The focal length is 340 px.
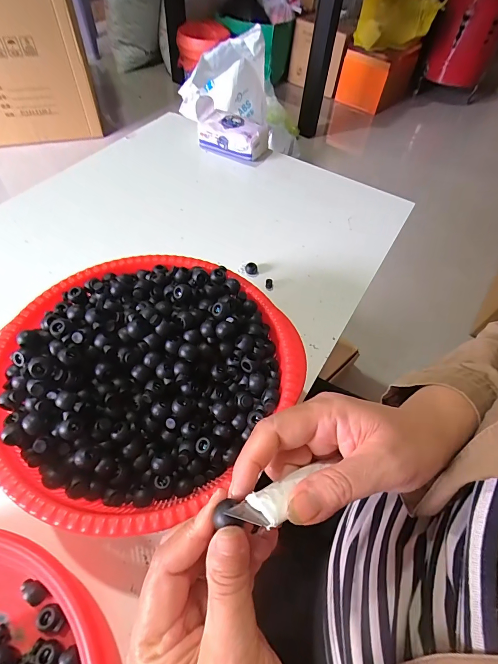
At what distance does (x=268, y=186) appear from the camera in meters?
0.57

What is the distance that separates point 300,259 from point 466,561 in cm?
38.0

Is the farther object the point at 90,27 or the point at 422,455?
the point at 90,27

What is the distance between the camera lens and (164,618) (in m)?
0.15

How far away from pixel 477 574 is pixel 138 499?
20.4 cm

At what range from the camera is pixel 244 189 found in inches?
22.47

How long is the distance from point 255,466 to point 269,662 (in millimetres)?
78

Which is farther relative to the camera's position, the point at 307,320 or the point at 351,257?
the point at 351,257

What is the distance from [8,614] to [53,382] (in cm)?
16.7

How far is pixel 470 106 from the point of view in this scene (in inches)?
70.72

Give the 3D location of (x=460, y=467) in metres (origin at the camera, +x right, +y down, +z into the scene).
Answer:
(0.117, 0.075, 0.190)

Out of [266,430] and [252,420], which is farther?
[252,420]

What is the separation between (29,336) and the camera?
0.873 ft

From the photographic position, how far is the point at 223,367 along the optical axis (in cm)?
28.8

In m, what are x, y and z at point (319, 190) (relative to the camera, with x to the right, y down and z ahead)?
(0.118, -0.235, 0.571)

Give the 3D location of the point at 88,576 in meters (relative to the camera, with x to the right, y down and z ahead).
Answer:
(-0.123, 0.188, 0.263)

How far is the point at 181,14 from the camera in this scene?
1.74 metres

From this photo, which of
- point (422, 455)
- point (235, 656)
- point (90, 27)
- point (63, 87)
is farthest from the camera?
point (90, 27)

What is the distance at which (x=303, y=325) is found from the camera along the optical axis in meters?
0.41

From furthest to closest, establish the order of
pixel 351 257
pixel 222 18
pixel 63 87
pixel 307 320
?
pixel 222 18 > pixel 63 87 > pixel 351 257 > pixel 307 320

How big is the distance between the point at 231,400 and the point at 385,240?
1.182ft

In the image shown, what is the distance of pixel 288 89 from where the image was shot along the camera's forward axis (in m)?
1.96

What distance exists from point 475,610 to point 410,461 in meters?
0.06
